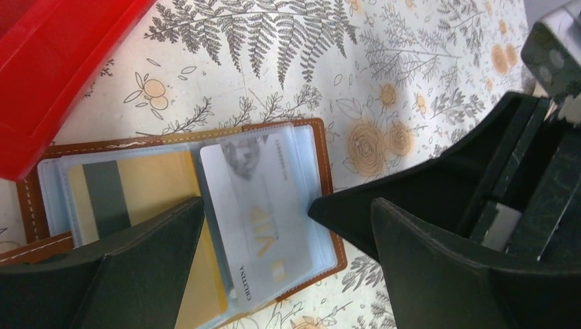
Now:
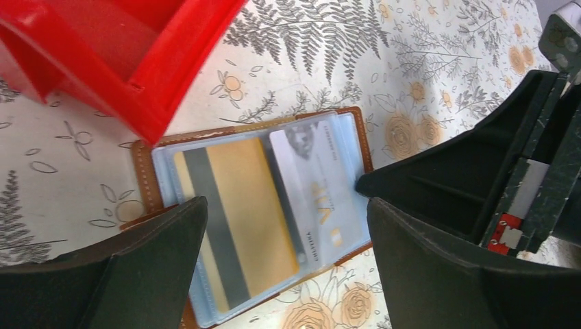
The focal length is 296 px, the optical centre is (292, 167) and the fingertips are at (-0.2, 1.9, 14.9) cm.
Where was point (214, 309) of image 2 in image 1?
out of view
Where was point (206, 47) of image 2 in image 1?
[95, 51]
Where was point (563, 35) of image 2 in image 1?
[548, 48]
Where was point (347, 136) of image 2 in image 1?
[303, 153]
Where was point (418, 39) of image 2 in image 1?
[392, 35]
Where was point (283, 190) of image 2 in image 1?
[213, 216]
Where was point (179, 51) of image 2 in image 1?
[50, 56]
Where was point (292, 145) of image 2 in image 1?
[230, 163]
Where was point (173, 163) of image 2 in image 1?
[68, 179]
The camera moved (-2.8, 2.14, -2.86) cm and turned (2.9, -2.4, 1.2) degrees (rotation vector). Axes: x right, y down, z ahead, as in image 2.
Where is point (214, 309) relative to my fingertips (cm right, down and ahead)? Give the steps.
In image 1: out of view, so can't triangulate
Estimated depth ≈ 14.9 cm
Right of the camera = (x - centre x) * depth / focal length = (214 - 292) * 14.9 / 296 = -3.9 cm
Down from the camera = (y - centre y) * depth / focal length = (309 - 167) * 14.9 / 296 = 7.1 cm
Offset = (right, down, depth) - fingertips = (-3.9, 7.1, 14.9) - (-0.2, 1.9, 14.9) = (-3.7, 5.2, 0.0) cm
Between the fingers? no
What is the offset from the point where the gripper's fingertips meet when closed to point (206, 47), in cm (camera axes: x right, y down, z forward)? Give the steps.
In image 1: (95, 51)
Lens distortion: small
Corrected for the turn = (95, 51) rotated by (-2.9, 2.4, -1.2) degrees = (114, 75)
Parallax in x = 114 - 206 = -92 px
Pixels from centre = 114 - 292 = -178 px
Depth = (focal length * move right - pixels from centre * move ahead) / parallax = (296 * (-2.8) - (-178) * (-2.86)) / (-92) = (-828.8 - 509.08) / (-92) = -1337.88 / (-92) = 14.5 cm
Right of the camera = (x - centre x) * depth / focal length = (206 - 292) * 14.5 / 296 = -4.2 cm
Down from the camera = (y - centre y) * depth / focal length = (47 - 167) * 14.5 / 296 = -5.9 cm
Offset = (right, down, depth) - fingertips = (-4.2, -5.9, 14.5) - (-0.2, 1.9, 14.9) = (-4.0, -7.8, -0.4) cm
Between the fingers? no
